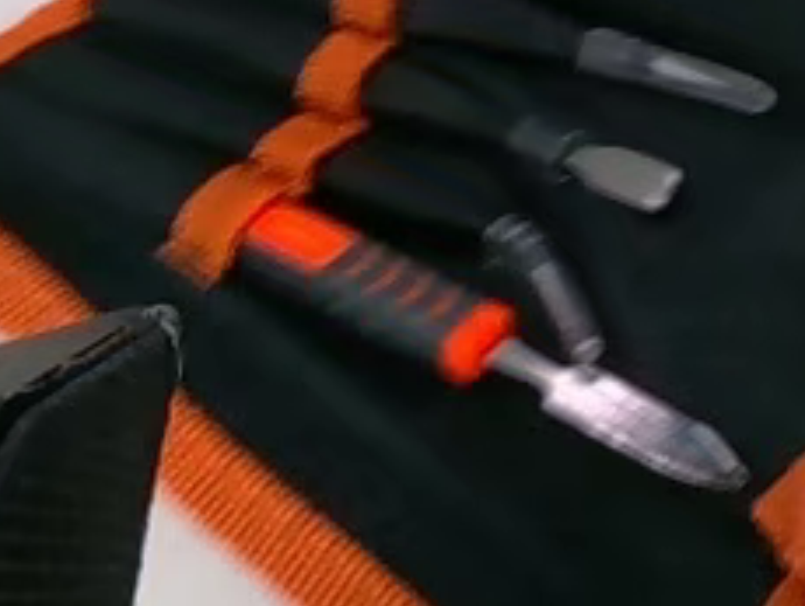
What's the minimum gripper opening that fits around the red-and-black handle? No need to be exact. Don't use digits.
Answer:
One centimetre.
Find the distance between the orange-handled driver located at (323, 264) and the camera. No need to be exact. Don't use digits.
Answer:
Nineteen centimetres.
